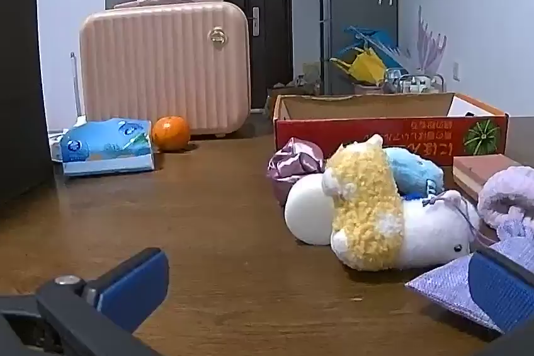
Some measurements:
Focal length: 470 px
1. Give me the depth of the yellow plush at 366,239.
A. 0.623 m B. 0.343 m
B
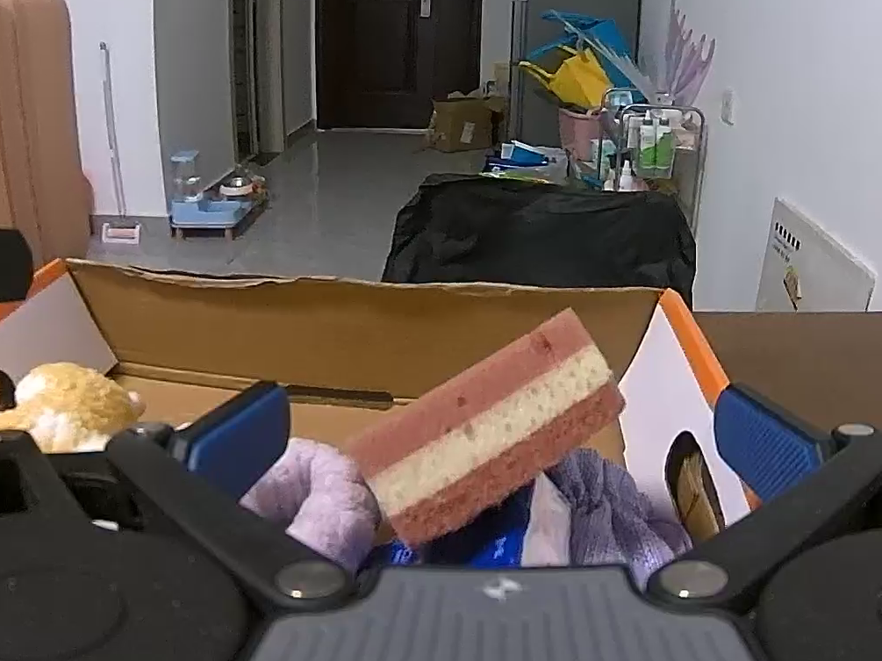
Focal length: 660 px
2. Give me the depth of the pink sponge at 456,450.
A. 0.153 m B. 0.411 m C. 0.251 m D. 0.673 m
A
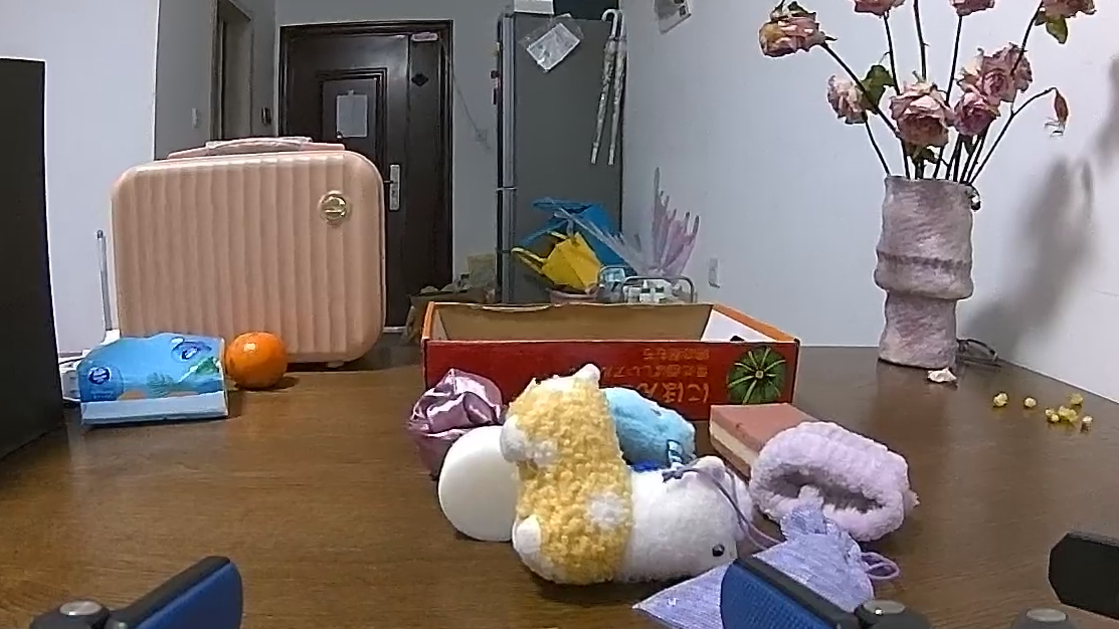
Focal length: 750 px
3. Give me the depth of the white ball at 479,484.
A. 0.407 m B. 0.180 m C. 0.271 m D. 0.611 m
A
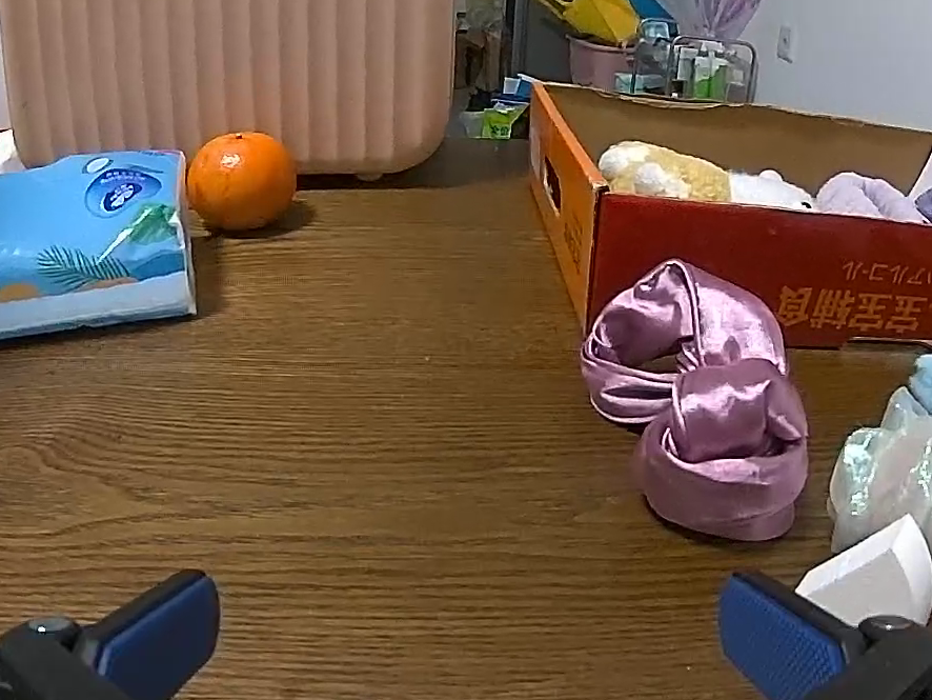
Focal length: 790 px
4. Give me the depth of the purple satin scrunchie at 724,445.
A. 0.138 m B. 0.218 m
B
